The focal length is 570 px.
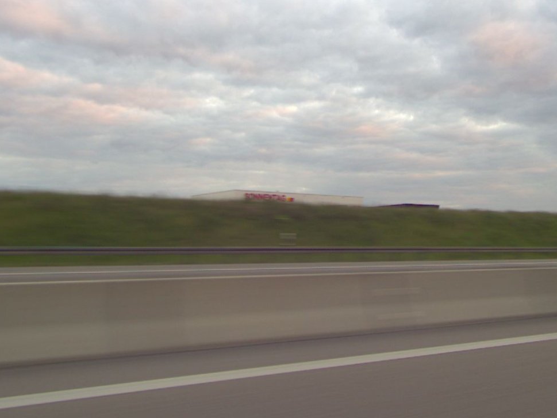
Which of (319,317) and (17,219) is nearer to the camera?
(319,317)

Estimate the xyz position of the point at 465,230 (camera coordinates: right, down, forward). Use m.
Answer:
(13.80, 1.55, 41.24)

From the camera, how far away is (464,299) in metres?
8.89

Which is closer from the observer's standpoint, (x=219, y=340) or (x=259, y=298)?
(x=219, y=340)

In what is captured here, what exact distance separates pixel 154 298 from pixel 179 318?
37 centimetres

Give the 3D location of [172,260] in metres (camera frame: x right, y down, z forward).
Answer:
(-5.06, 2.38, 27.17)

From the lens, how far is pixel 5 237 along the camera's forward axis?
25.9 meters

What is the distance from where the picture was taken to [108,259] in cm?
2629

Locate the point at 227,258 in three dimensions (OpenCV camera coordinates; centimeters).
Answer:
(-258, 242, 2878)

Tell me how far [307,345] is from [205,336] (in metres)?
1.27

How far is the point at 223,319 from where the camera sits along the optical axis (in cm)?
691

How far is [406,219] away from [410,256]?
6462 mm

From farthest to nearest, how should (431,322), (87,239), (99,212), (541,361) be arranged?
(99,212) → (87,239) → (431,322) → (541,361)

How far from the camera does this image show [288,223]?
34513 mm

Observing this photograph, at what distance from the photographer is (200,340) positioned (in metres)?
6.63

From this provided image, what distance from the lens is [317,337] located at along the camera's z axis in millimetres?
7356

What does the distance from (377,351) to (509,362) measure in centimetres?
150

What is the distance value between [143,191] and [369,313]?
2696cm

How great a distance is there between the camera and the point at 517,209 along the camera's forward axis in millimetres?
48047

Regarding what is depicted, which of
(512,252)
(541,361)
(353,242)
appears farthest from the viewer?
(512,252)

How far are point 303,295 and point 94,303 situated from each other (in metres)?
2.67

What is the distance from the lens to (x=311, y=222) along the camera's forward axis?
1388 inches

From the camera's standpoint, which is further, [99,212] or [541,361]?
[99,212]
